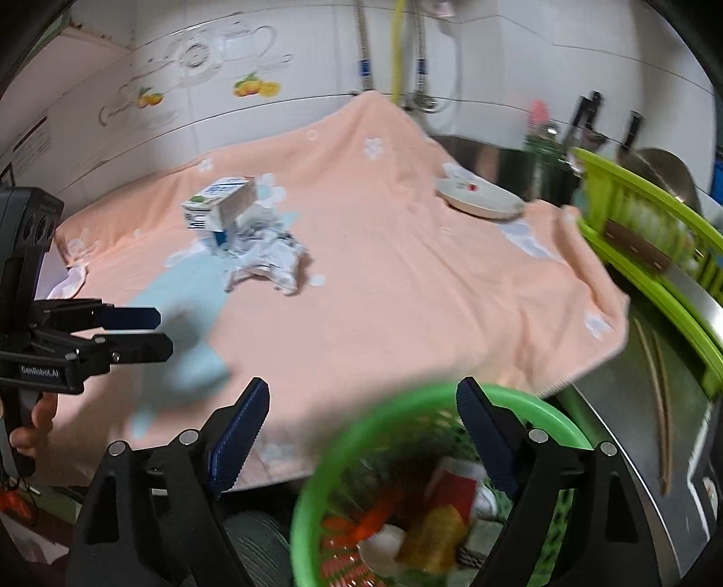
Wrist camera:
Measured from the camera, the towel @ (406, 288) is 295 millimeters away.
Taking depth into account, the towel @ (406, 288) and point (284, 517) are 316 millimeters apart.
The actual distance between point (349, 528) and point (242, 146) is close to 661 millimeters.
Looking through the camera, point (284, 517) is about 262 millimeters away.
Relative to the camera, point (323, 150) sits at a depth of 503 millimeters.
Comparing how far point (349, 528) and point (588, 408) are from the camera, the nearer is point (588, 408).
